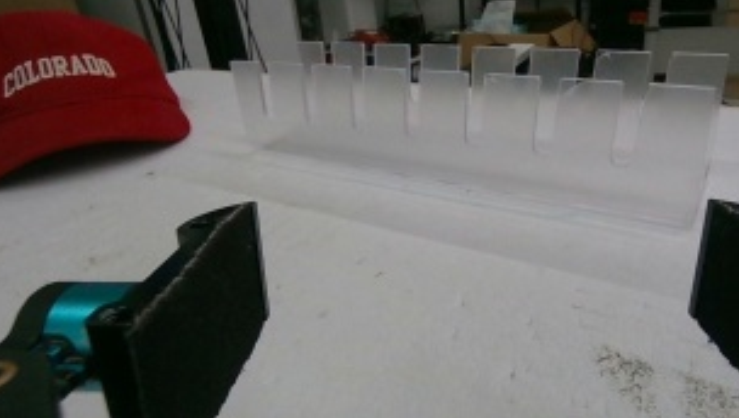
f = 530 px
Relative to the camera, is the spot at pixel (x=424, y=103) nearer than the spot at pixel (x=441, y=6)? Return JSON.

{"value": true}

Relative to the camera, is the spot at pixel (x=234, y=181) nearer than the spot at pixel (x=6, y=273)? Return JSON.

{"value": false}

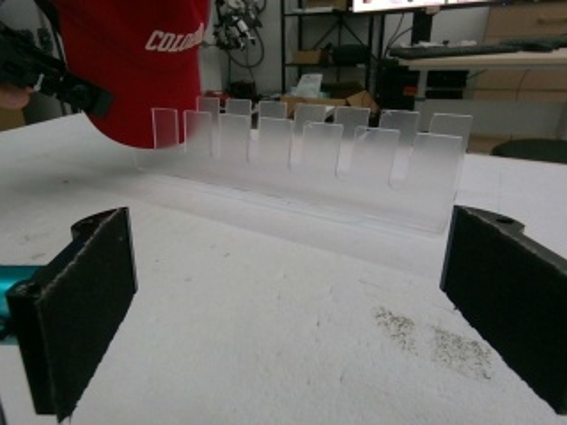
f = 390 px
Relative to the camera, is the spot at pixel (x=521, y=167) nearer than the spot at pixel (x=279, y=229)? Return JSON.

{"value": false}

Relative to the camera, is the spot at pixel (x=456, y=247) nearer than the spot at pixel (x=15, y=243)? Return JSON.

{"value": true}

